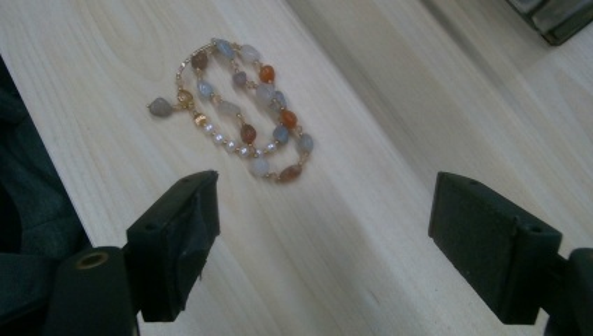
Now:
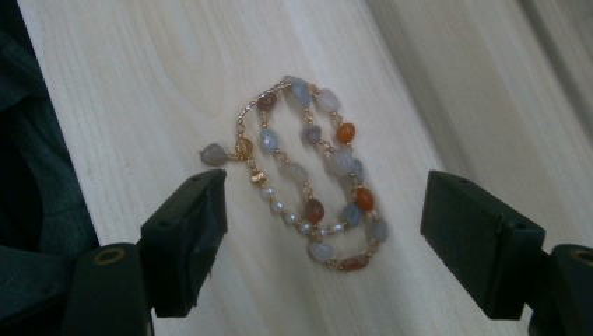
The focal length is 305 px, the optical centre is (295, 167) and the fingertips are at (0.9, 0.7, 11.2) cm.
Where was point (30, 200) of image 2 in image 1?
[7, 215]
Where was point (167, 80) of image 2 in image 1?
[115, 59]
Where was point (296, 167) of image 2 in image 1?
[229, 104]
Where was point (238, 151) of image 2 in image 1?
[180, 101]
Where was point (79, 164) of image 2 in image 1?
[45, 135]
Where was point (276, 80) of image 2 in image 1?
[204, 43]
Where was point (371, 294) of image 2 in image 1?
[311, 200]
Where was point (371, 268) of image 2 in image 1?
[305, 176]
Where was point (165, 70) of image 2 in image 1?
[113, 52]
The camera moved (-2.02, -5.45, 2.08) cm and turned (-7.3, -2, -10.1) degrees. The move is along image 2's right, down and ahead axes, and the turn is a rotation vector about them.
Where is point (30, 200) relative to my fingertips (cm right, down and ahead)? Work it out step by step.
Same point in image 1: (7, 215)
Lens distortion: small
With the camera's turn undone = (7, 215) rotated by (7.3, 2, 10.1) degrees = (26, 127)
Parallax in y = 127 - 200 = -73 px
Pixels from centre = 127 - 167 = -40 px
Depth = (focal length * move down - pixels from centre * move ahead) / parallax = (305 * (-5.45) - (-40) * 2.08) / (-73) = (-1662.25 - (-83.2)) / (-73) = -1579.05 / (-73) = 21.6 cm
Right of the camera ~ -19.0 cm
Down from the camera ~ 2.4 cm
From the fingertips = (right, down, depth) - fingertips = (-19.0, 2.4, 21.6) - (0.9, 0.7, 11.2) = (-19.9, 1.7, 10.4) cm
Between the fingers? no
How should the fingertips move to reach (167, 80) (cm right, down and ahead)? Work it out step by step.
Same point in image 1: (115, 59)
Lens distortion: small
With the camera's turn undone = (115, 59) rotated by (7.3, 2, 10.1) degrees = (144, -15)
Parallax in y = -15 - 80 = -95 px
Pixels from centre = -15 - 167 = -182 px
Depth = (focal length * move down - pixels from centre * move ahead) / parallax = (305 * (-5.45) - (-182) * 2.08) / (-95) = (-1662.25 - (-378.56)) / (-95) = -1283.69 / (-95) = 13.5 cm
Right of the camera = (x - centre x) * depth / focal length = (167 - 295) * 13.5 / 305 = -5.7 cm
Down from the camera = (y - centre y) * depth / focal length = (80 - 167) * 13.5 / 305 = -3.9 cm
From the fingertips = (right, down, depth) - fingertips = (-5.7, -3.9, 13.5) - (0.9, 0.7, 11.2) = (-6.6, -4.6, 2.3) cm
Between the fingers? no
